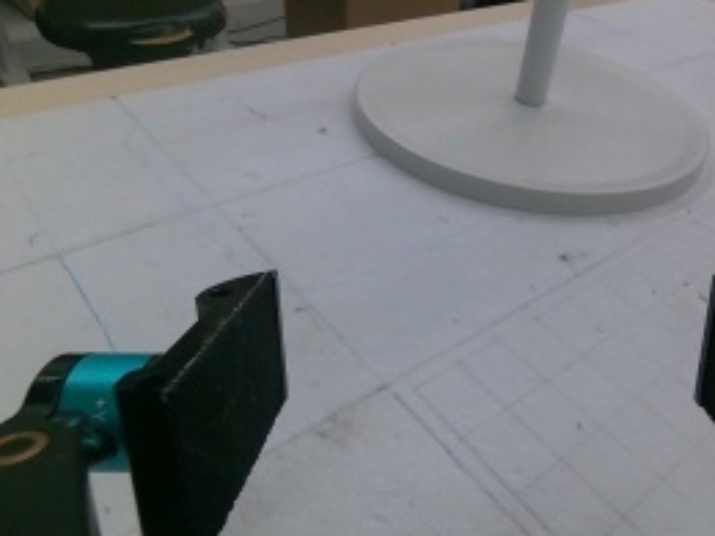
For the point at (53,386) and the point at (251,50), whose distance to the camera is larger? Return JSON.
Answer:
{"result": "point at (251,50)"}
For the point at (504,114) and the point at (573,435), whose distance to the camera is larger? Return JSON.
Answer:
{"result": "point at (504,114)"}
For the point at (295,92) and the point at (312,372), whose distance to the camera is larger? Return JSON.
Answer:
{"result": "point at (295,92)"}
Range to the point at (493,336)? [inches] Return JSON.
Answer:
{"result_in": 8.5}
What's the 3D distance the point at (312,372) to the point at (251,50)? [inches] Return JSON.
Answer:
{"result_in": 12.5}
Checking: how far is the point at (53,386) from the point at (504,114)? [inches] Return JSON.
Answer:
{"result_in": 11.8}
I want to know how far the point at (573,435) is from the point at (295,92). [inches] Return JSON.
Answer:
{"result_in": 10.7}
